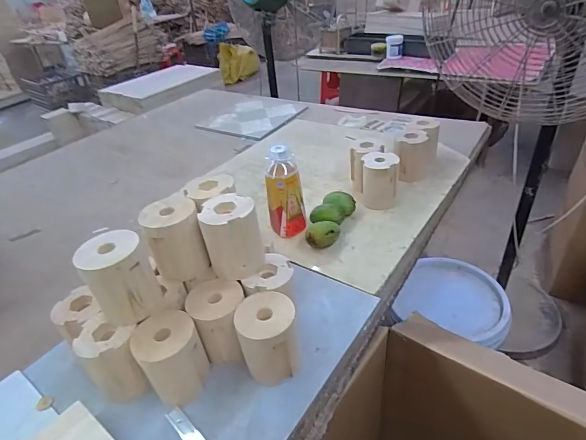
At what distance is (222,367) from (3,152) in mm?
1734

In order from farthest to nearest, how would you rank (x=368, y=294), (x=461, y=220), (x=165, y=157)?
(x=461, y=220), (x=165, y=157), (x=368, y=294)

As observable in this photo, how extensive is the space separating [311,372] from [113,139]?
1.05 metres

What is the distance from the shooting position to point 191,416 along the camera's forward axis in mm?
479

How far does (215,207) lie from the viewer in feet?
1.70

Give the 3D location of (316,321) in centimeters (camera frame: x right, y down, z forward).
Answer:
(3.5, 15.7, 57.8)

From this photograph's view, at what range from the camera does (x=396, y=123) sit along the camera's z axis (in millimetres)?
1117

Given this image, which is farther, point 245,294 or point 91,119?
point 91,119

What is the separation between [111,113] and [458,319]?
5.500 ft

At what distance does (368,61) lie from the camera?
182.2 centimetres

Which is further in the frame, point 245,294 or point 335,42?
point 335,42

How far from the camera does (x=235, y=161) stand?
1023 millimetres

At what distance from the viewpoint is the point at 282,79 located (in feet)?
7.97

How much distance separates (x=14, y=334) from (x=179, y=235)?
390 mm

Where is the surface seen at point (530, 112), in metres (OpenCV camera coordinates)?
(0.604, -0.274, 0.957)

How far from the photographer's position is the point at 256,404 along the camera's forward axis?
0.48 m

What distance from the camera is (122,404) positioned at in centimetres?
50.3

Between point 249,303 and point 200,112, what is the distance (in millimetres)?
1009

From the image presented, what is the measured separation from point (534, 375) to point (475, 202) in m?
1.39

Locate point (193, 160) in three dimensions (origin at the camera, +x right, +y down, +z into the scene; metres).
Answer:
(-0.287, -0.172, 1.084)

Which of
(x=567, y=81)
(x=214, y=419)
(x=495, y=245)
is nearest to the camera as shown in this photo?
(x=214, y=419)

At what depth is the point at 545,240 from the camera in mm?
1597

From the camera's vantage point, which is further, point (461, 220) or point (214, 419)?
point (461, 220)
